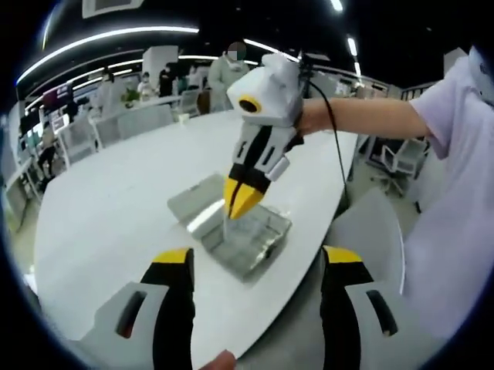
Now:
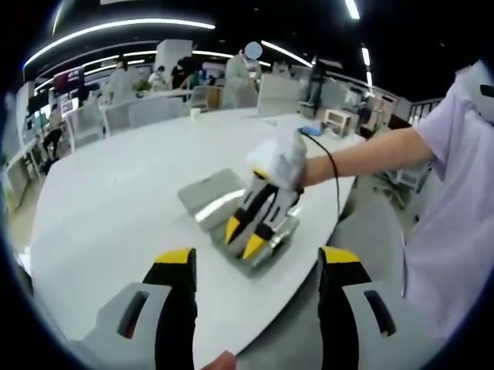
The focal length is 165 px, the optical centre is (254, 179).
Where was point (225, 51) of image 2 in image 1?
[211, 53]
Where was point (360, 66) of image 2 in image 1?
[347, 57]
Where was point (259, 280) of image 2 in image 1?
[255, 284]
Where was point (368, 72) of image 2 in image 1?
[356, 63]
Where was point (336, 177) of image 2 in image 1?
moved
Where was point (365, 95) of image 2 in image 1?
[355, 85]
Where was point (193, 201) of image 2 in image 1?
[183, 210]
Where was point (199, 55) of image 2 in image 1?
[185, 59]
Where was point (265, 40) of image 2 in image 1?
[250, 39]
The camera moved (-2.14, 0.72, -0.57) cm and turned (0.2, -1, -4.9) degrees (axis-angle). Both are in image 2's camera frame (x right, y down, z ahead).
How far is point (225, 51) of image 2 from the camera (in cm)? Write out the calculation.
Same point in image 1: (211, 53)
Lens distortion: too large to triangulate
Estimated depth ≈ 434.6 cm
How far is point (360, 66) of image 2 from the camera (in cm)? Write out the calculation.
Same point in image 1: (347, 57)
Lens distortion: too large to triangulate
Estimated depth ≈ 350.4 cm
